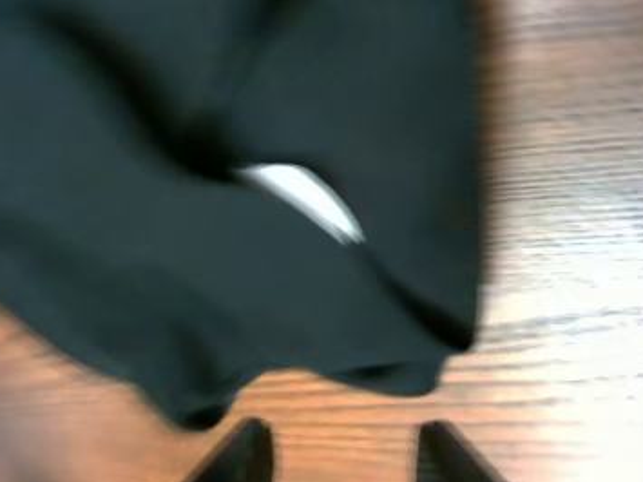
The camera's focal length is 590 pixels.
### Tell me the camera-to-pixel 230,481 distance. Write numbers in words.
Seventy millimetres.

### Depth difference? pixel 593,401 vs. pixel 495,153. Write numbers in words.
Twenty-nine millimetres.

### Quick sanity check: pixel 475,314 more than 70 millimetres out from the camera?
Yes.

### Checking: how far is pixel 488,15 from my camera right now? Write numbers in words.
One hundred forty-seven millimetres.

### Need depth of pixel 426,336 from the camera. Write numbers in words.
One hundred eighty-seven millimetres.

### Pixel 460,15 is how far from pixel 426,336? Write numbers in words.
Ninety-six millimetres.

